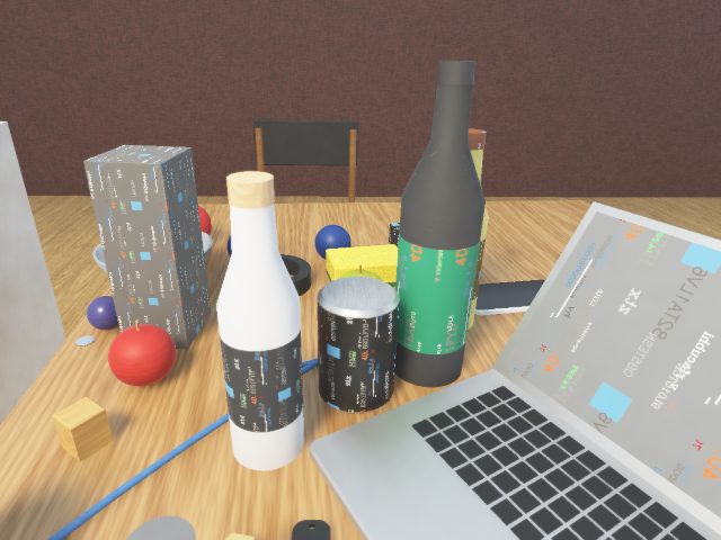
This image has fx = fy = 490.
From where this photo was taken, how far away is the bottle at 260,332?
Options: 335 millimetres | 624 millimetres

335 millimetres

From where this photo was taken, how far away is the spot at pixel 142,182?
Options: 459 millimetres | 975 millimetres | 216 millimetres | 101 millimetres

459 millimetres

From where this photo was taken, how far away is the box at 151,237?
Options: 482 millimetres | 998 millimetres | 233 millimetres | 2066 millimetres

482 millimetres

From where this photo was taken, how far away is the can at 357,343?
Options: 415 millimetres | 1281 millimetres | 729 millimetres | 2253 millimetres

415 millimetres

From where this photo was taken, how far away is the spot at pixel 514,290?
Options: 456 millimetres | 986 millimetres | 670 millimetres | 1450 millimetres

670 millimetres

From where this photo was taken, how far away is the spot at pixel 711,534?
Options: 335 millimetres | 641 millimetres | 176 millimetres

335 millimetres

